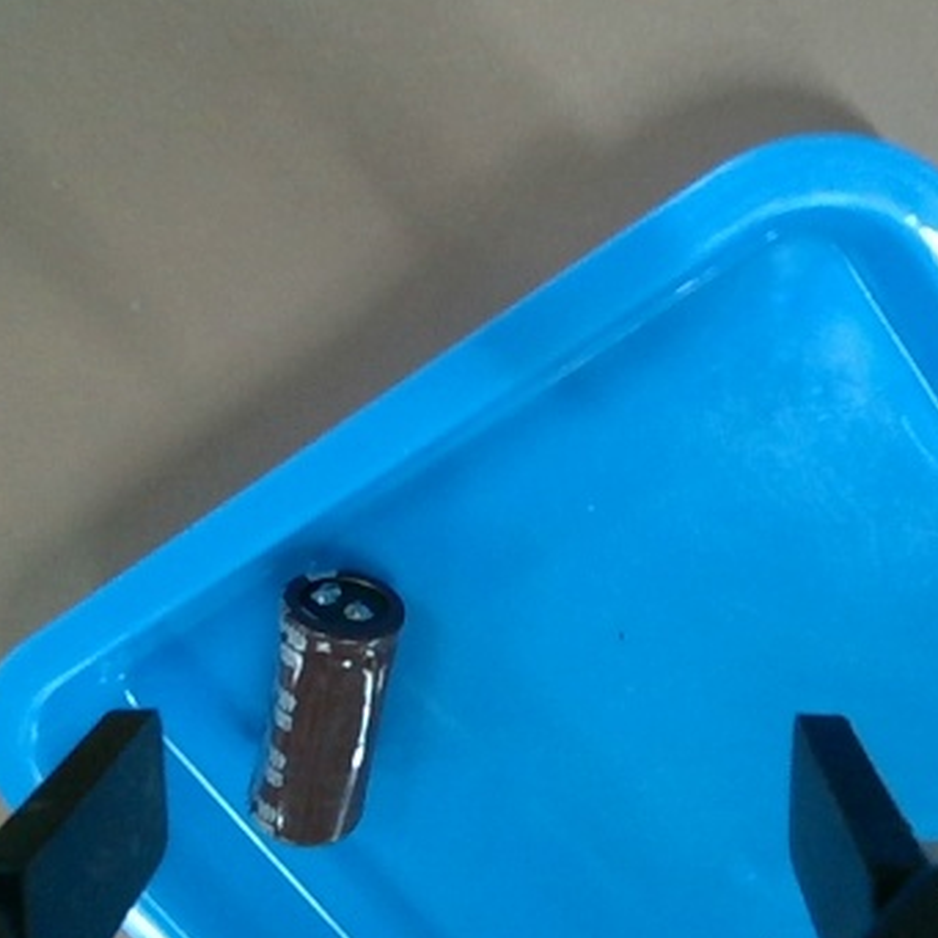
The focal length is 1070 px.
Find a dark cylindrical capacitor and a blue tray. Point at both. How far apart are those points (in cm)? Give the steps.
Dark cylindrical capacitor: at (336, 617), depth ~ 24.8 cm
Blue tray: at (777, 466), depth ~ 24.9 cm
Difference in the image plane ~ 10.8 cm
Depth difference = 24.9 - 24.8 = 0.1 cm
Total distance = sqrt(difference in the image plane**2 + depth difference**2) = sqrt(10.8**2 + 0.1**2) = 10.8 cm
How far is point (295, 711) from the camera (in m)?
0.247
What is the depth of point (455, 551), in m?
0.261
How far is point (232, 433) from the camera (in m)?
0.261
